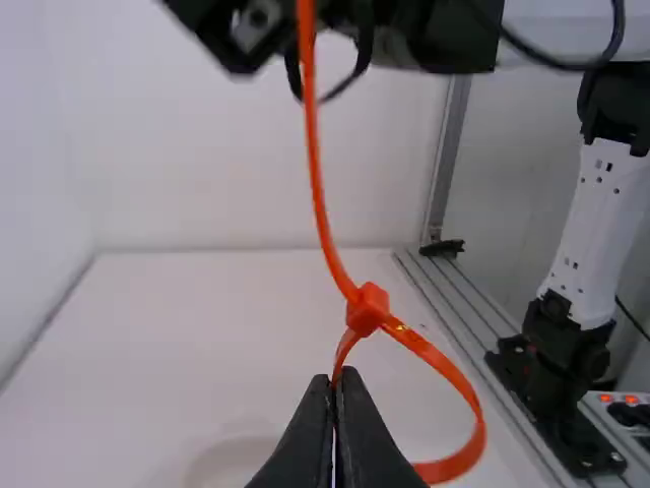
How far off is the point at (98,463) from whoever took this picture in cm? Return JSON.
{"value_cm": 44.5}
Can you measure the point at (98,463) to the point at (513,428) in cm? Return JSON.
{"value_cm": 51.2}
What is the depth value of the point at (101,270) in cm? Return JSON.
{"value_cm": 81.3}
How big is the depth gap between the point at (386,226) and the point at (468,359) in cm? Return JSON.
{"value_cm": 36.2}
